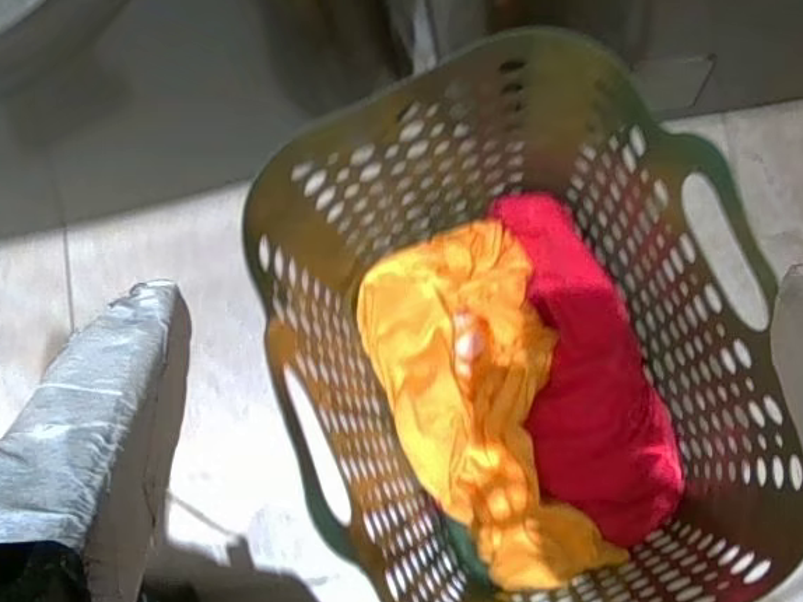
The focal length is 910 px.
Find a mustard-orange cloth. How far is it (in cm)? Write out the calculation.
Location: (456, 340)
Endpoints: (425, 242), (546, 587)
Size in pixels = sqrt((546 - 425)**2 + (587 - 242)**2) = 366 px
Real size ~ 31.0 cm
Depth = focal length * real size / size in pixels = 910 * 31.0 / 366 = 77.1 cm
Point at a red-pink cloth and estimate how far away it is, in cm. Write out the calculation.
Location: (600, 420)
Endpoints: (544, 193), (627, 544)
Size in pixels = sqrt((627 - 544)**2 + (544 - 193)**2) = 361 px
Real size ~ 30.3 cm
Depth = focal length * real size / size in pixels = 910 * 30.3 / 361 = 76.4 cm
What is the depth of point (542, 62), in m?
0.604
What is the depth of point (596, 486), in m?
0.723
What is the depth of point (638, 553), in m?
0.729
